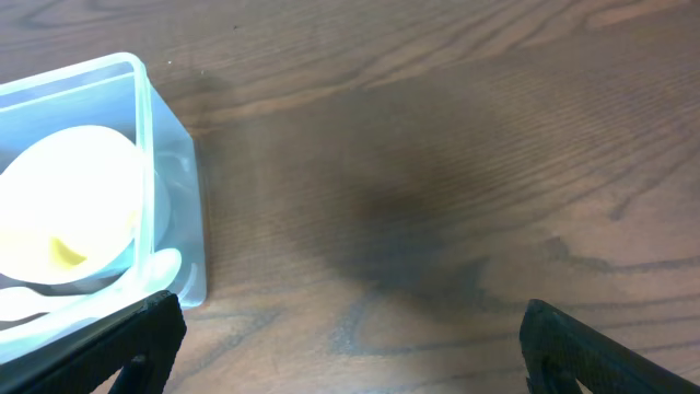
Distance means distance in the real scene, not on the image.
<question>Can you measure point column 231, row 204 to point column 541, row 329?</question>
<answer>10.7 inches</answer>
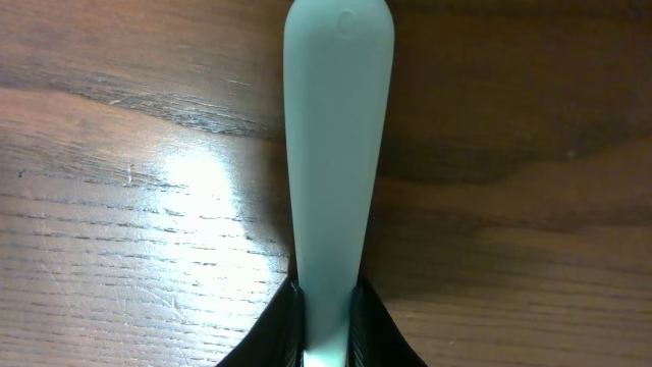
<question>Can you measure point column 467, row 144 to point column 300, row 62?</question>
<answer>1.7 inches</answer>
